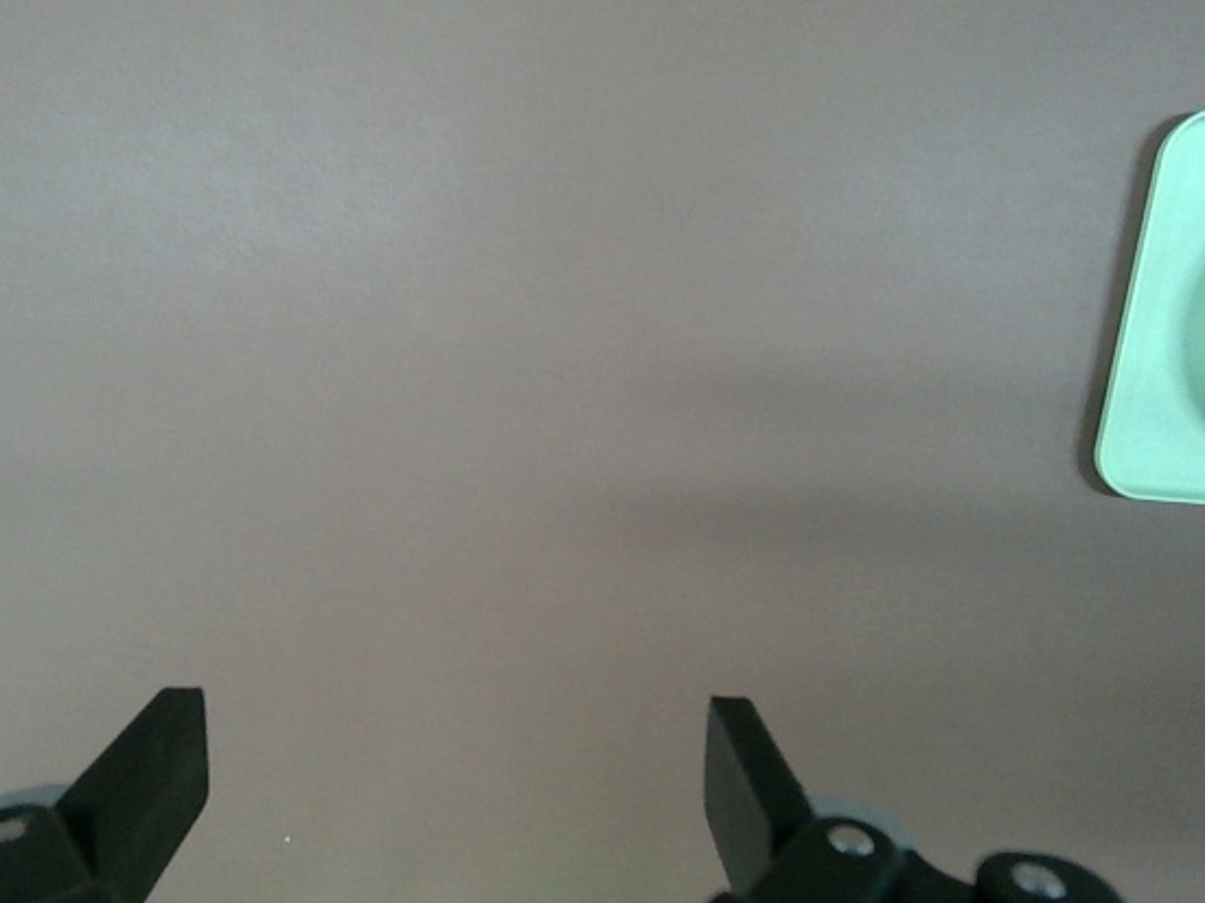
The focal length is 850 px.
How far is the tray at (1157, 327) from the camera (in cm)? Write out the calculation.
Real size ≈ 22.5 cm
Opposite edges: (1149, 180), (1149, 500)
Size in the image = 500 - 180 = 320 px
Depth = focal length * real size / size in the image = 850 * 22.5 / 320 = 59.8 cm
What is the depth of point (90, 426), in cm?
62.0
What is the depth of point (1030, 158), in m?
0.575
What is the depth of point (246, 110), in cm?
58.1
